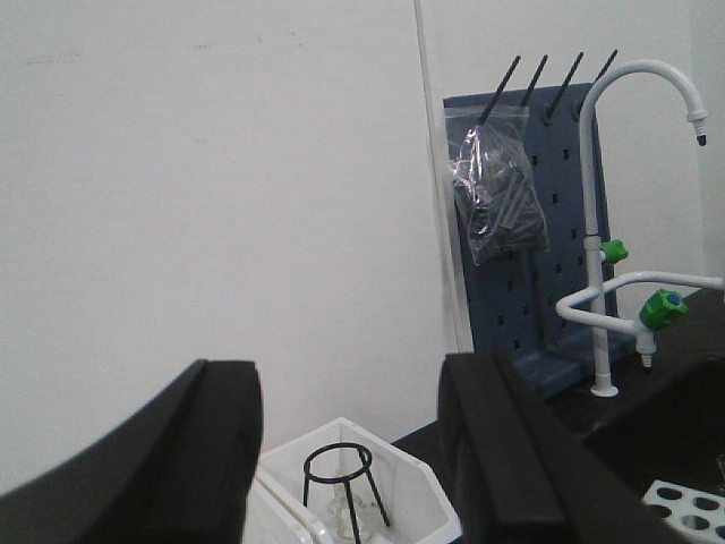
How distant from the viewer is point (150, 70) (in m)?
0.70

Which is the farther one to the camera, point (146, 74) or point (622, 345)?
point (622, 345)

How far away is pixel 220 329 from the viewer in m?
0.76

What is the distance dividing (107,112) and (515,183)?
2.126ft

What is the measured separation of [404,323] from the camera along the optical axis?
36.93 inches

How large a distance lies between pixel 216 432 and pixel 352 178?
79.0 centimetres

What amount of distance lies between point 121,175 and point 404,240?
0.45 meters

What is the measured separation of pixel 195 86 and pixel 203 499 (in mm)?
719

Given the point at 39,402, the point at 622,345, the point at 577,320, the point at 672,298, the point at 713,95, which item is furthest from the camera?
the point at 713,95

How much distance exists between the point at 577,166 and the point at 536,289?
0.876ft

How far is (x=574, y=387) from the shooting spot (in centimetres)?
102.1

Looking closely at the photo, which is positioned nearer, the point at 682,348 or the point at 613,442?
the point at 613,442

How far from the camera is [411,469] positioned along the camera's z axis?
65.9 cm

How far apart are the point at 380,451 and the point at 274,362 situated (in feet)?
0.66

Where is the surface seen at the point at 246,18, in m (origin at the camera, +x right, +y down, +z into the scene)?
(-0.139, -0.314, 0.758)

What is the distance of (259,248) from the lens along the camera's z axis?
78.8 centimetres

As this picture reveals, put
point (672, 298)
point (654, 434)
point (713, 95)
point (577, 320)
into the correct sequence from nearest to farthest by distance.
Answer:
1. point (672, 298)
2. point (577, 320)
3. point (654, 434)
4. point (713, 95)

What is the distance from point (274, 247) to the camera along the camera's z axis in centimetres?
80.0

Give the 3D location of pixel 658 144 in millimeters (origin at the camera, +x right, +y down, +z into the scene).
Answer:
(737, -250, 1323)

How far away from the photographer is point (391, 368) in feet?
3.04

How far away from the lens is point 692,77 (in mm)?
1384

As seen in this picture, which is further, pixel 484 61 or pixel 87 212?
pixel 484 61

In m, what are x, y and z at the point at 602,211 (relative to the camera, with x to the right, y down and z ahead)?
(0.530, -0.079, 1.164)
